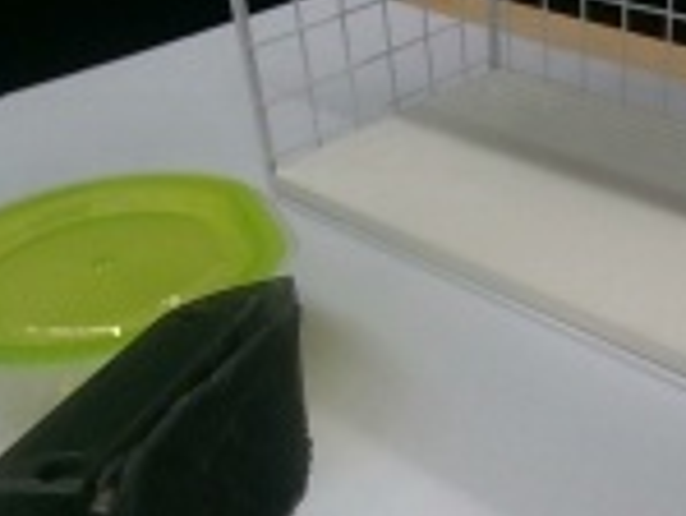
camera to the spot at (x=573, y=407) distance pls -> Maybe 32.8 centimeters.
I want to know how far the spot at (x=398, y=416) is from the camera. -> 33.7 centimeters from the camera.
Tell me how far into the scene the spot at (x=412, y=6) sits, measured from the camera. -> It's 69.2 centimeters away.
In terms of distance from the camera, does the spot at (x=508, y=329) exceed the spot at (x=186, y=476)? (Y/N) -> Y.
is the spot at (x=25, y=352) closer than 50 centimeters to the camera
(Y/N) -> Y.
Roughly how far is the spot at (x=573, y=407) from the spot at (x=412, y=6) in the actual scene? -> Close to 42.7 centimeters.
